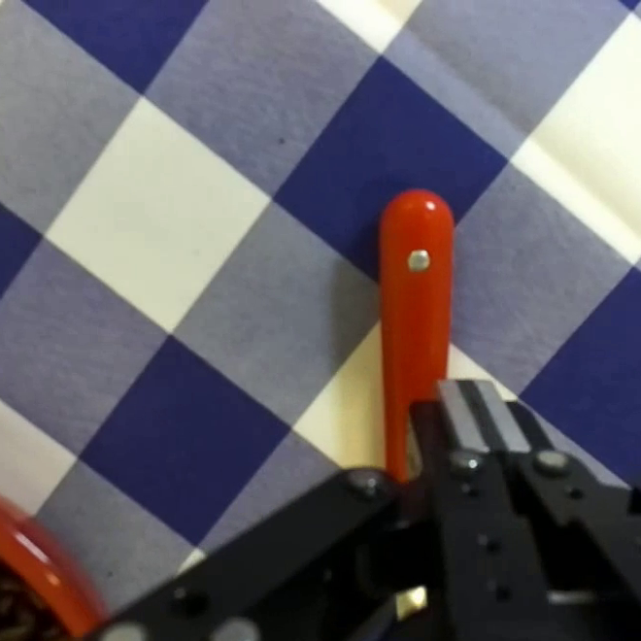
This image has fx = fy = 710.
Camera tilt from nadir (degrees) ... 7°
